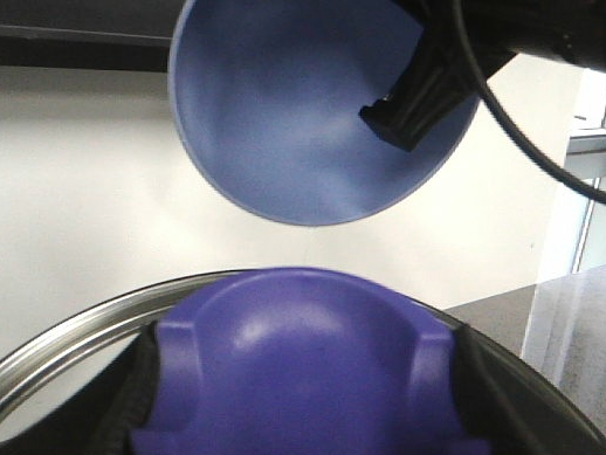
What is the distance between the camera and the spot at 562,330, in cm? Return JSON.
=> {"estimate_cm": 73.2}
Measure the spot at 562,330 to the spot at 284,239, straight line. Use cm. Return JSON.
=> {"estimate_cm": 39.6}
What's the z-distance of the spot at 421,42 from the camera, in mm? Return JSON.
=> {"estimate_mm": 198}
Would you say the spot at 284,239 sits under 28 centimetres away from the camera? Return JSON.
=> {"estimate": false}
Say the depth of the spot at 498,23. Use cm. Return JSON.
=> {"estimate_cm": 20.2}
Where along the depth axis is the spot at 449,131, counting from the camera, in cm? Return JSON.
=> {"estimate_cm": 26.8}
